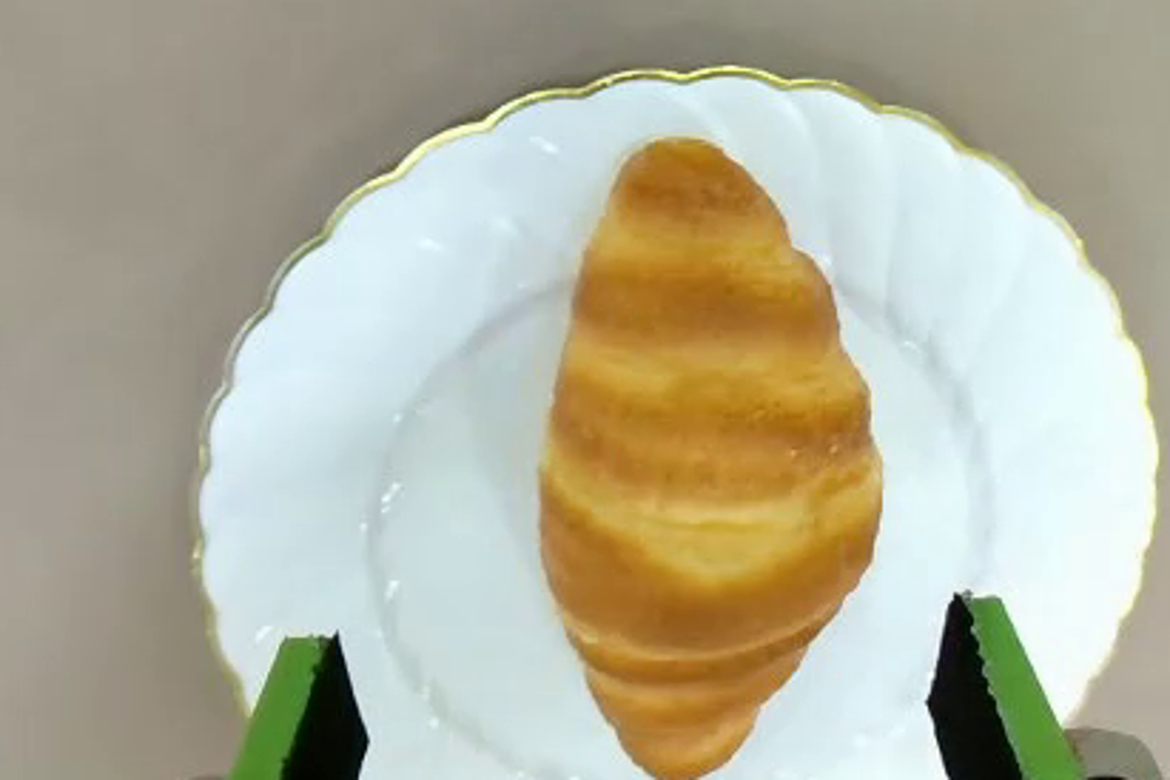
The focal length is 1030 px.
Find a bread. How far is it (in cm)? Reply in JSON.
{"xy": [713, 465], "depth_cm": 18.1}
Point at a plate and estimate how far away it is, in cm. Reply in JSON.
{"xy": [377, 417], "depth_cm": 21.7}
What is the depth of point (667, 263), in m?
0.179
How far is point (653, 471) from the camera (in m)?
0.182
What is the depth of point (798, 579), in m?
0.189
